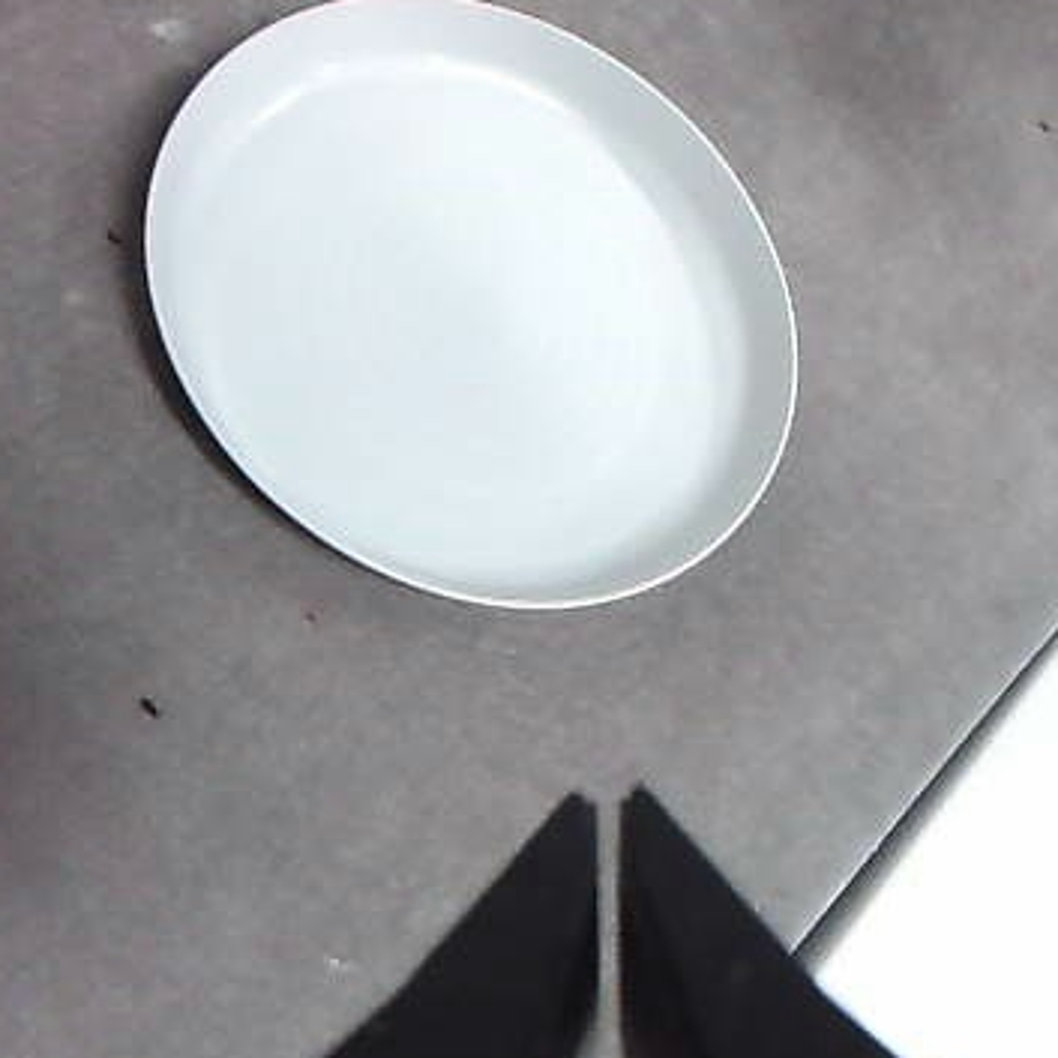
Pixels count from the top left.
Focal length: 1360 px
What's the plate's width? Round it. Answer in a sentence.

The physical width of the plate comes out to 7 inches.

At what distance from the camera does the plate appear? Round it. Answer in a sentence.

The depth at the plate is 15 inches.

